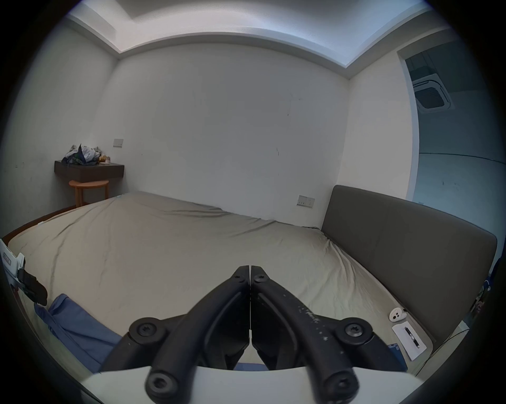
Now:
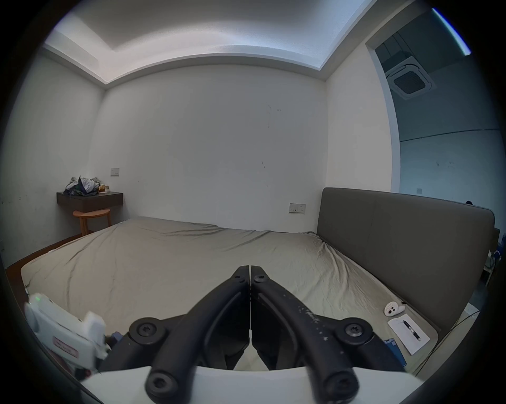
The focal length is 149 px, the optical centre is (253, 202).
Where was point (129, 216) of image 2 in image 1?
[129, 189]
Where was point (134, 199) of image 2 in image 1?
[135, 172]
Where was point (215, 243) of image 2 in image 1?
[220, 227]
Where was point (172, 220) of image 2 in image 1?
[173, 198]
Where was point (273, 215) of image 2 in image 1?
[280, 206]
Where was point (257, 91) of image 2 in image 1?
[280, 77]
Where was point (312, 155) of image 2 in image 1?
[328, 150]
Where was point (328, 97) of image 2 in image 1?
[350, 96]
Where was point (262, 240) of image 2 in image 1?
[268, 229]
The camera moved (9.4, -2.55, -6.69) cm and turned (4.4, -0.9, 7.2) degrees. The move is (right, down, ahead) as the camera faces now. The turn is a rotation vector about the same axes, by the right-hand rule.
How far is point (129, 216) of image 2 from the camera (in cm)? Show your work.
Same point in image 1: (129, 189)
Lens distortion: too large to triangulate
Estimated depth ≈ 139.4 cm
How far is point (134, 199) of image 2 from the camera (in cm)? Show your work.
Same point in image 1: (135, 172)
Lens distortion: too large to triangulate
Estimated depth ≈ 137.5 cm
